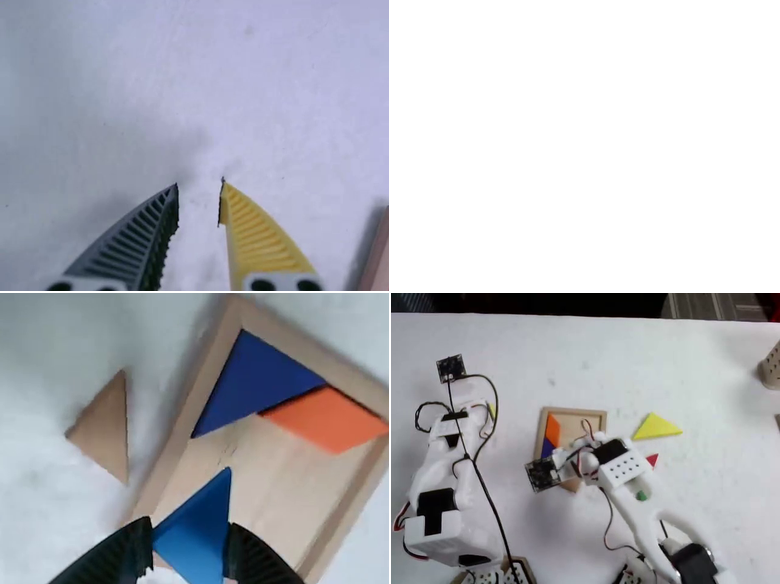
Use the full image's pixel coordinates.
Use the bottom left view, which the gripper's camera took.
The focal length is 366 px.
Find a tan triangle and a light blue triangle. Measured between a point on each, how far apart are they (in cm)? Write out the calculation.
Tan triangle: at (105, 428), depth: about 15.4 cm
Light blue triangle: at (197, 534), depth: about 12.2 cm
Difference across the image: about 5.4 cm
Depth difference = 15.4 - 12.2 = 3.2 cm
Total distance = sqrt(difference across the image^2 + depth difference^2) = sqrt(5.4^2 + 3.2^2) = 6.3 cm
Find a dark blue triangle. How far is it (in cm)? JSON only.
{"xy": [259, 379], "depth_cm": 16.7}
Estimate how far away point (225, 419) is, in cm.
16.9
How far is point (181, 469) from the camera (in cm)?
17.7
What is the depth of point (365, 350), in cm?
17.8
